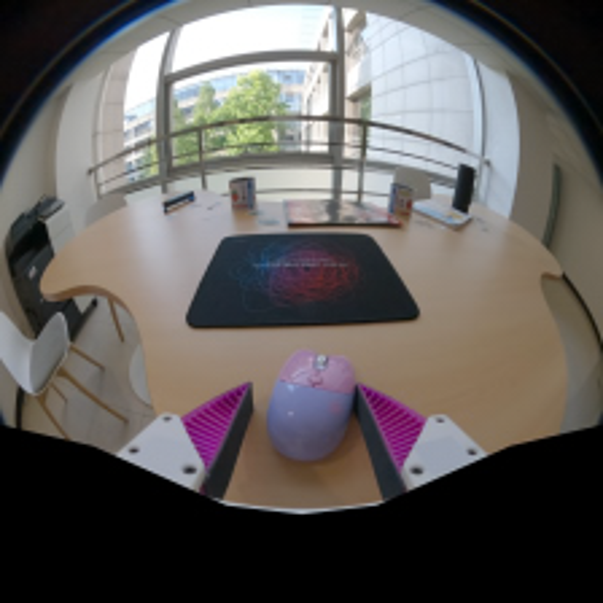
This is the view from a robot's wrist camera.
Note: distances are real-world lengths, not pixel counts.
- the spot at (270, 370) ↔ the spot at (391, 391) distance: 4.6 inches.
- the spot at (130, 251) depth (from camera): 16.9 inches.
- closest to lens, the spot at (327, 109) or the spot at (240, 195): The spot at (240, 195).
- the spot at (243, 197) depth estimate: 22.5 inches.
